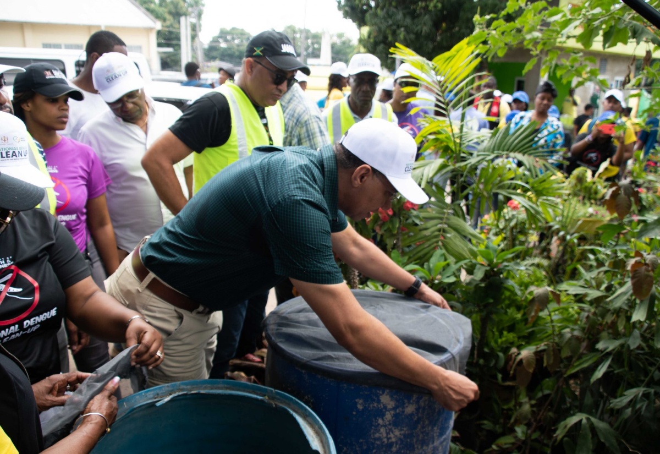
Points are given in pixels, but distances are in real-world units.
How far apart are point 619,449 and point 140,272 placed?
2186 millimetres

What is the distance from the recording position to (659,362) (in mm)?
2303

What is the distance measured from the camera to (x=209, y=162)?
8.55ft

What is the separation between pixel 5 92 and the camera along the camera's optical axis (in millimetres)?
2561

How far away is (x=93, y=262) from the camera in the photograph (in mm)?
2705

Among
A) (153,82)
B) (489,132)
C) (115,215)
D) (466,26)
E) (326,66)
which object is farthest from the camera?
(326,66)

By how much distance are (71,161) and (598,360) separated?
2687 millimetres

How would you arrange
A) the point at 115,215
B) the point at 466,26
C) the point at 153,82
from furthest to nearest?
the point at 466,26
the point at 153,82
the point at 115,215

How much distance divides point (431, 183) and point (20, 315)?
2.43 metres

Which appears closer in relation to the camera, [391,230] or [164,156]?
[164,156]

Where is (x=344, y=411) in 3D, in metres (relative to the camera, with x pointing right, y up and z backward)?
(0.05, -0.62, -1.75)

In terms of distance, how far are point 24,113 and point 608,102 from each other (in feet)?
23.9

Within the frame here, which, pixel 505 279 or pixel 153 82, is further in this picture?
pixel 153 82

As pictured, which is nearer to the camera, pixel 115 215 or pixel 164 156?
pixel 164 156

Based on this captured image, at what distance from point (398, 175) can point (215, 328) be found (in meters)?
1.03

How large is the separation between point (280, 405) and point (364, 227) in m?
1.59

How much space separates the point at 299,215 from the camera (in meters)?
1.51

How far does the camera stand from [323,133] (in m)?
3.00

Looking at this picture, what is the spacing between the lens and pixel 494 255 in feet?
8.64

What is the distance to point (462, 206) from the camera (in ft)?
11.7

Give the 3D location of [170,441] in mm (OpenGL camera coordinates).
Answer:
(-520, -701, -1714)

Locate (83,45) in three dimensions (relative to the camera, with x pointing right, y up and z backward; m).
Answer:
(-10.63, 7.84, -22.66)

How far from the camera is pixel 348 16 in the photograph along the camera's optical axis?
1484cm
